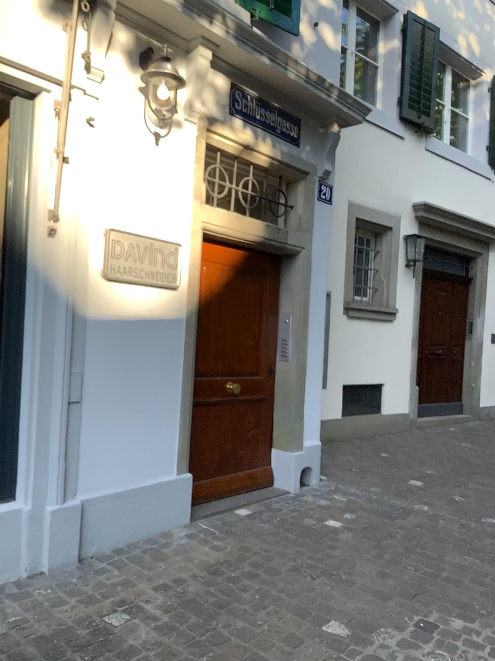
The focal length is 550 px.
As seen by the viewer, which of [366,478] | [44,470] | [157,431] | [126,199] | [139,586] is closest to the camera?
[139,586]

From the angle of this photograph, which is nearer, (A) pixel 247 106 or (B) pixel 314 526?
(B) pixel 314 526

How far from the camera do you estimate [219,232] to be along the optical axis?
153 inches

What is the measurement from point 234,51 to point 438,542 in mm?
3246

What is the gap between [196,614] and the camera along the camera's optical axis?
233 cm

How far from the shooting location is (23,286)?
8.81 feet

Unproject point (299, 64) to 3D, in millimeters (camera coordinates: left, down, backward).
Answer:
(-370, -1817, -3881)

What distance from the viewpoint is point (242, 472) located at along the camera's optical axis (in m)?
4.20

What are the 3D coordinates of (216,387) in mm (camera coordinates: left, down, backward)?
(217, 465, -4012)

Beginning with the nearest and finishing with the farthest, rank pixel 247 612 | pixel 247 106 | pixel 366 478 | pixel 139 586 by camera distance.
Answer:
pixel 247 612 < pixel 139 586 < pixel 247 106 < pixel 366 478

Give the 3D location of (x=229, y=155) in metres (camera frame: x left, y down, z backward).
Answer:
(0.12, -1.20, -3.94)

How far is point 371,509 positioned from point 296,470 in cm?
73

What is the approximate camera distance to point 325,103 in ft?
13.7

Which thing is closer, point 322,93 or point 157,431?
point 157,431

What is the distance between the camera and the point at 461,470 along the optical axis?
467cm

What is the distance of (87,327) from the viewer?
116 inches

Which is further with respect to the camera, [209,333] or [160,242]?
[209,333]

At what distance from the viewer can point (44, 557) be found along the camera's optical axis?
2740mm

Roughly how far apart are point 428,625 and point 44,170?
2.72 m

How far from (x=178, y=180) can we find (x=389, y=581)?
253cm

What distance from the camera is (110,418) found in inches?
121

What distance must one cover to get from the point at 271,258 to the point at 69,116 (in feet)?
6.45

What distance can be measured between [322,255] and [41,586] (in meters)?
3.08
